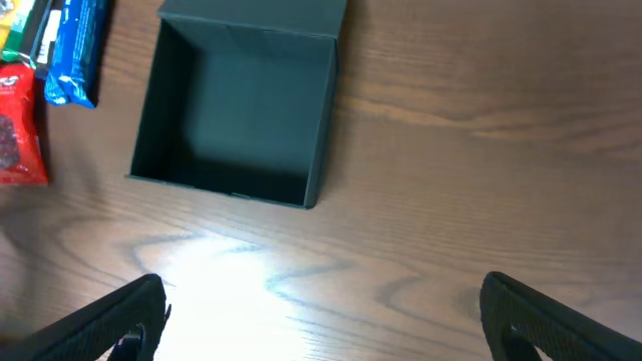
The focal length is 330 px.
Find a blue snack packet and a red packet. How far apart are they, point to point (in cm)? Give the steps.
Blue snack packet: at (72, 70), depth ≈ 40.9 cm
Red packet: at (21, 160), depth ≈ 41.5 cm
Gap in the image plane ≈ 13.4 cm
Depth gap = 41.5 − 40.9 = 0.6 cm
Distance = √(gap in the image plane² + depth gap²) = √(13.4² + 0.6²) = 13.4 cm
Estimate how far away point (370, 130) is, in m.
0.403
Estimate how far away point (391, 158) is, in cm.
39.8
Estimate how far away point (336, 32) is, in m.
0.334
